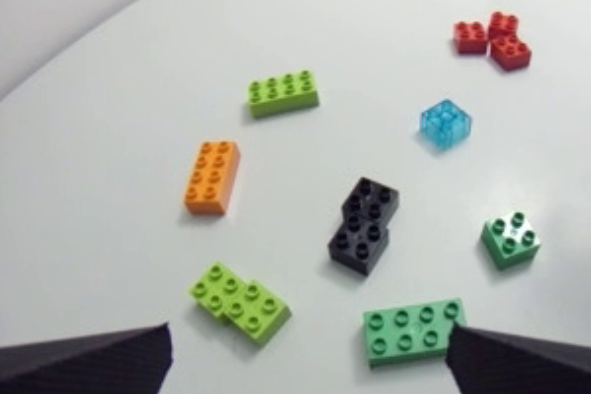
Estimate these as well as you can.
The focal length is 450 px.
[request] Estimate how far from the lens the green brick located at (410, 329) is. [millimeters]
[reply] 263 mm
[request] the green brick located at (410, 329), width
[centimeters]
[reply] 3.3 cm
